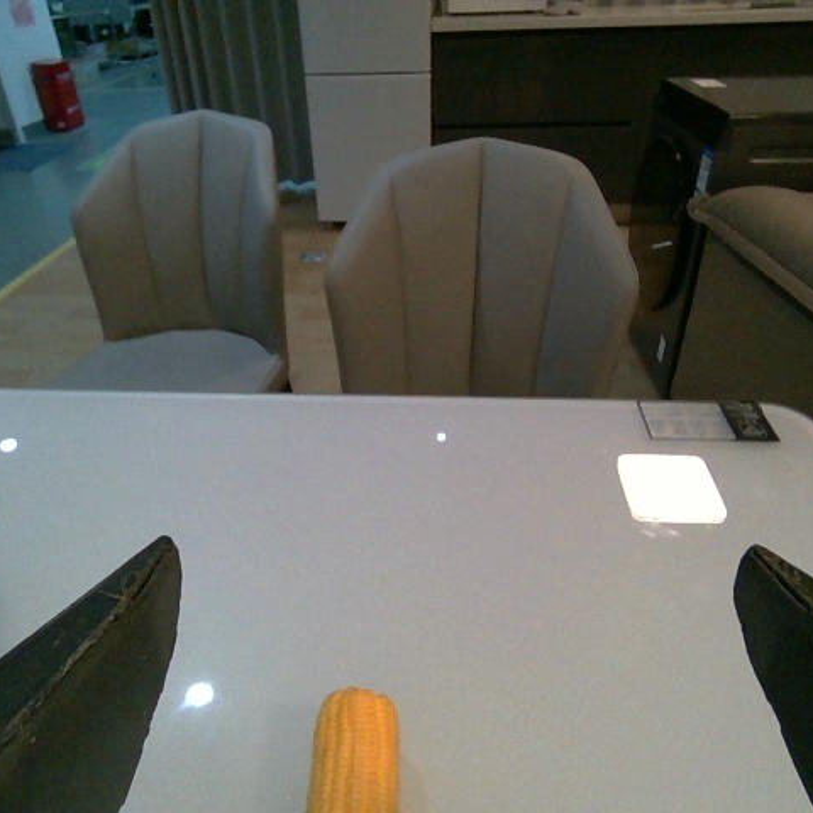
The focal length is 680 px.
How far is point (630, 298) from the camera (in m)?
0.986
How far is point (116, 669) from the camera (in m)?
0.080
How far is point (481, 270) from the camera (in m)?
1.063
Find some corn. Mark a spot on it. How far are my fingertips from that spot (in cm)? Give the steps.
Where the fingertips would meet: at (455, 565), depth ≈ 10.0 cm
Corn: at (354, 763), depth ≈ 35.0 cm
Forward = object depth - fingertip depth = 35.0 - 10.0 = 25.0 cm
Right of the fingertips ≈ -3.2 cm
Down from the fingertips ≈ 15.9 cm
Total distance = sqrt(forward^2 + right^2 + down^2) = sqrt(25.0^2 + (-3.2)^2 + 15.9^2) = 29.8 cm
